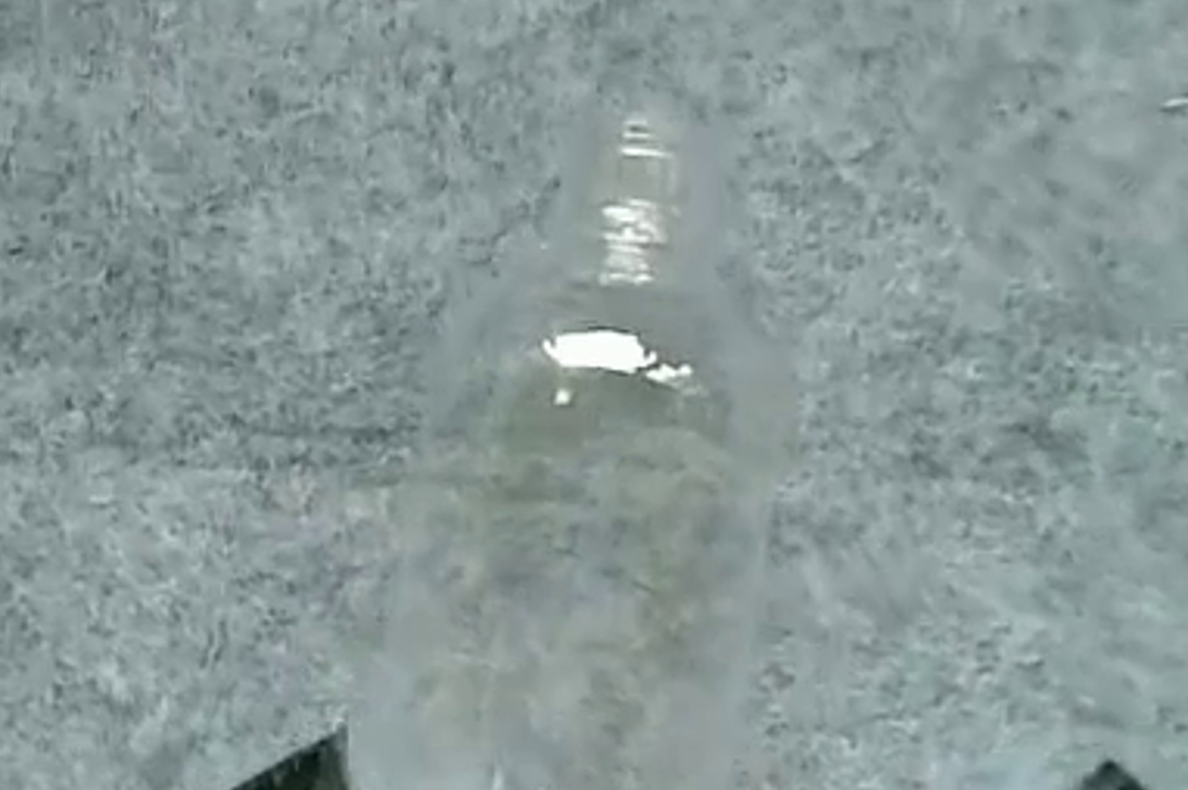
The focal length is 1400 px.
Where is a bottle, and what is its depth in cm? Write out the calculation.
Location: (545, 713)
Opposite edges: (388, 598), (753, 659)
Size in the image = √((753 − 388)² + (659 − 598)²) = 370 px
True size ≈ 4.8 cm
Distance from the camera = focal length × true size / size in the image = 1400 × 4.8 / 370 = 18.2 cm
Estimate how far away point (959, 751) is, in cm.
17.0
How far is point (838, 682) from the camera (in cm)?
17.3
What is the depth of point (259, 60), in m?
0.19
